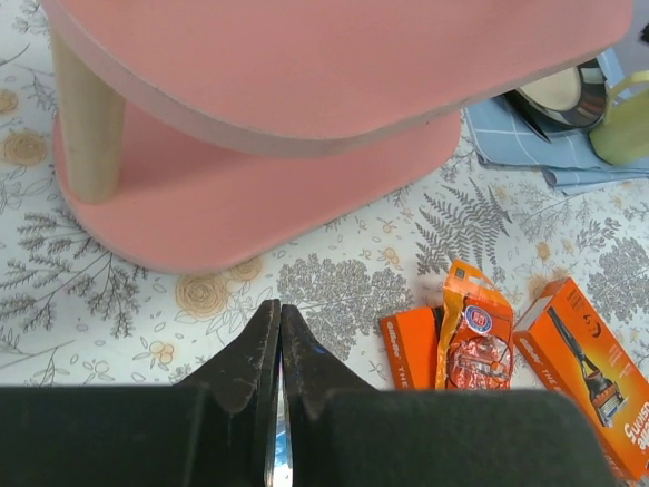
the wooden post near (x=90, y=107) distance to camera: 20.5 cm
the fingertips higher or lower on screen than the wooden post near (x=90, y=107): lower
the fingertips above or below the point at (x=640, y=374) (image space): above
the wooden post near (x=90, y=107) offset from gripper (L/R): 9.1 cm left
